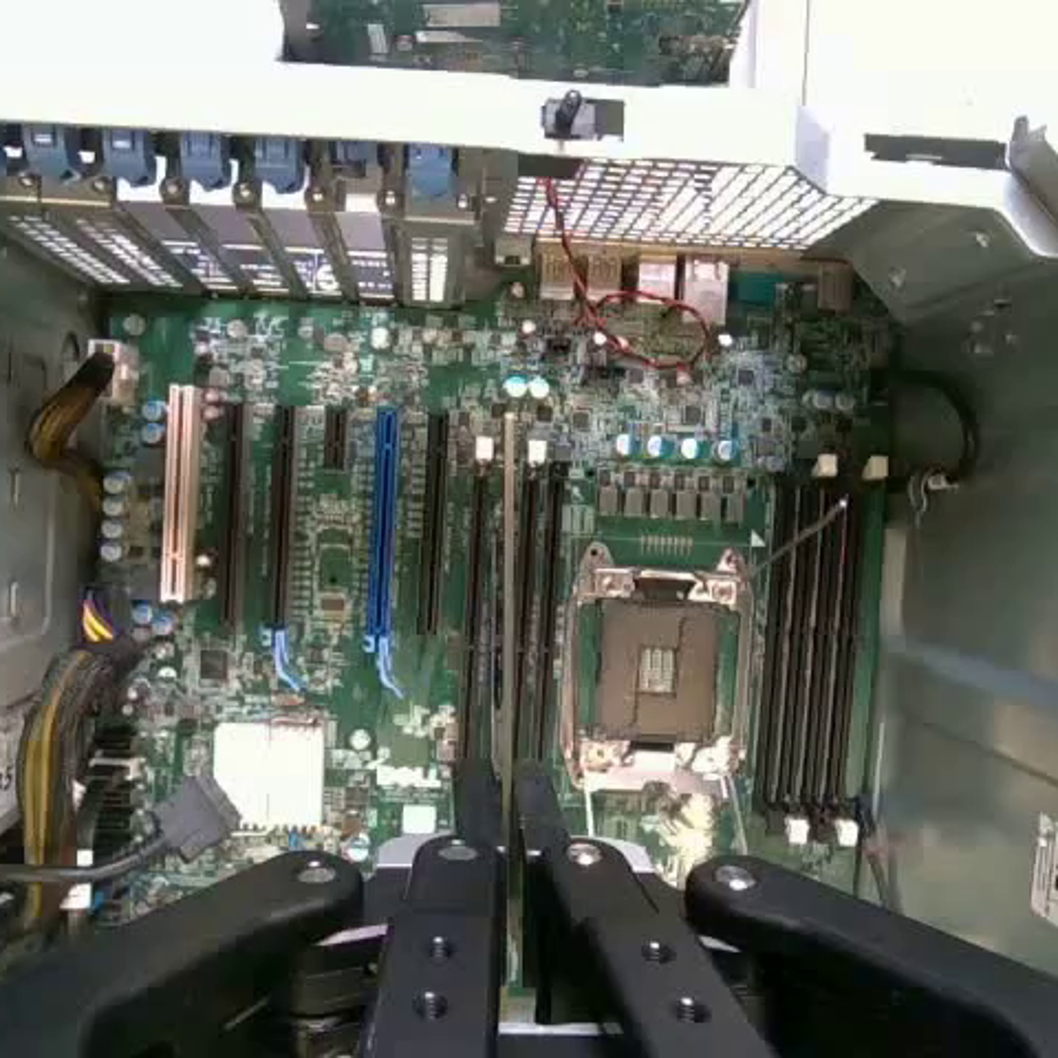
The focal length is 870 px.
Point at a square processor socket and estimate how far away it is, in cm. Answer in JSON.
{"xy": [657, 677], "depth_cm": 35.5}
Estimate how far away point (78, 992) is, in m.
0.078
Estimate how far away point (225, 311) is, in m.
0.349
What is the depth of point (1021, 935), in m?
0.271
